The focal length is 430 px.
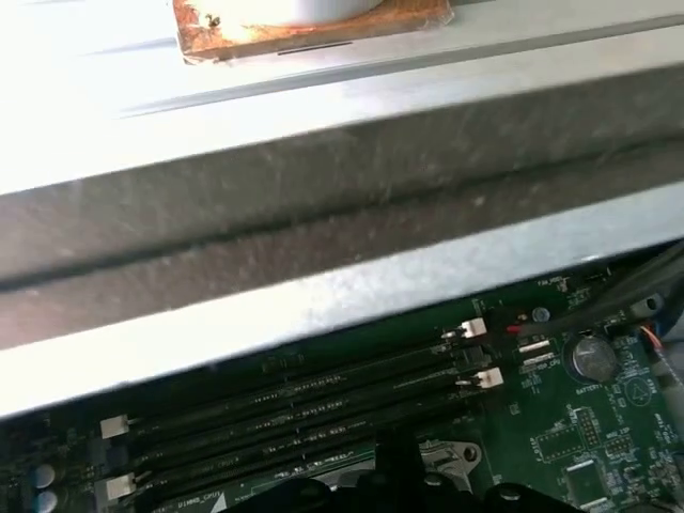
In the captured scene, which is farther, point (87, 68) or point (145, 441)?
point (87, 68)

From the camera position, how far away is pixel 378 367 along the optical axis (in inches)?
7.11

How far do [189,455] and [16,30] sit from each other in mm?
244

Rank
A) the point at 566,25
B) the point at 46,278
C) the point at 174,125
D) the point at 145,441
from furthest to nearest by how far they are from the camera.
the point at 566,25, the point at 174,125, the point at 145,441, the point at 46,278

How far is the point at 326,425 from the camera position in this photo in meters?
0.173

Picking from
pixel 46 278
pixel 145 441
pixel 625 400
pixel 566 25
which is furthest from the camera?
pixel 566 25

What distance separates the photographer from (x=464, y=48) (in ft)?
0.838

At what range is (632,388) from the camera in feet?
0.627

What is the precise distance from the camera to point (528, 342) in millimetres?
192

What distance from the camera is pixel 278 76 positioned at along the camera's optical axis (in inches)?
9.41

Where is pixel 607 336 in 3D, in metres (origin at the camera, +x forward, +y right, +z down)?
(0.195, 0.123, 0.035)

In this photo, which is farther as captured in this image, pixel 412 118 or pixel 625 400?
pixel 625 400

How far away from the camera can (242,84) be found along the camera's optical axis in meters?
0.236

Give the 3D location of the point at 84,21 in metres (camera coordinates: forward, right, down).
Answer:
(0.236, -0.145, -0.134)

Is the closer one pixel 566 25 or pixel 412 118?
pixel 412 118

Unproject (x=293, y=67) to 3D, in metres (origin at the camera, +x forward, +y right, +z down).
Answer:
(0.241, -0.028, -0.110)

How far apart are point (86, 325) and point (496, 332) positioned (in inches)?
7.18

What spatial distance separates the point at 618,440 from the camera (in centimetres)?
18.5

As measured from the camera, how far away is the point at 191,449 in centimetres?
16.6

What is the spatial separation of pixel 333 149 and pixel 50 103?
25.0cm

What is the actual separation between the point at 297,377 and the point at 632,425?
0.491 feet

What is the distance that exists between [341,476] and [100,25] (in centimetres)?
26.6

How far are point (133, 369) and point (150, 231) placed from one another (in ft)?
0.038
